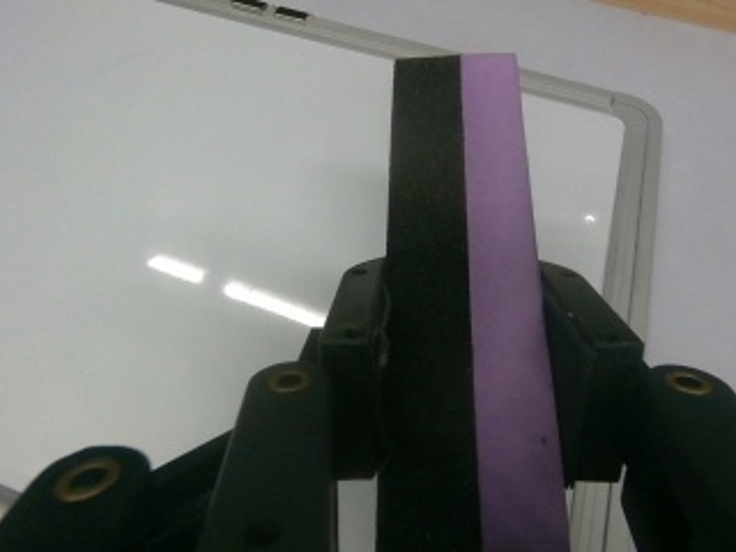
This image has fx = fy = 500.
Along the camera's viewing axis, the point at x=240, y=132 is 0.232 m out.
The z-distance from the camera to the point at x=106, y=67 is 0.256 m.
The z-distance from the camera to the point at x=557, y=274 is 0.094 m.
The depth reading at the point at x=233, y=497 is 0.052 m.
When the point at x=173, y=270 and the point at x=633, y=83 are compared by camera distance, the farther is the point at x=633, y=83.
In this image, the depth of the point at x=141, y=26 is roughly 0.273 m.
